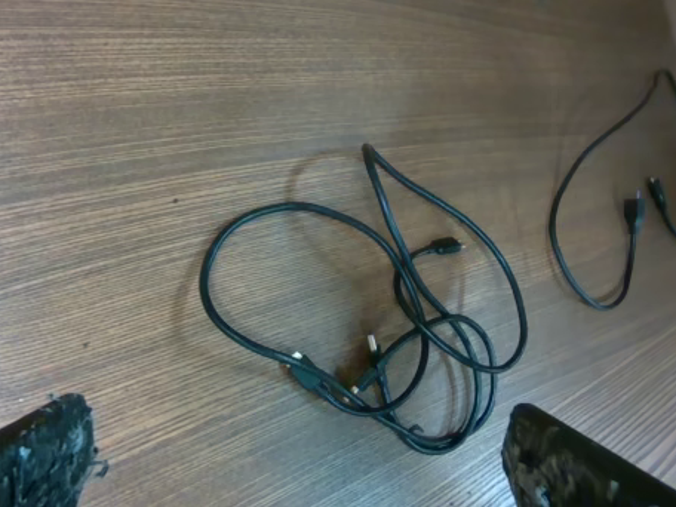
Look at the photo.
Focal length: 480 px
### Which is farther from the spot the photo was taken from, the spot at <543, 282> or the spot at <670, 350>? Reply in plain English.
The spot at <670, 350>.

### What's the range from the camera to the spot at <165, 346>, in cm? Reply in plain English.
28.0 cm from the camera.

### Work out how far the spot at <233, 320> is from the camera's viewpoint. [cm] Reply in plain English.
Roughly 30.6 cm.

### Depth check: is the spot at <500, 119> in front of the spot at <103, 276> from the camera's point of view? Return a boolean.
false

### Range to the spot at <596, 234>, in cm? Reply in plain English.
55.5 cm, roughly.

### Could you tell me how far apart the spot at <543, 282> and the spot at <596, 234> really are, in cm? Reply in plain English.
11.9 cm

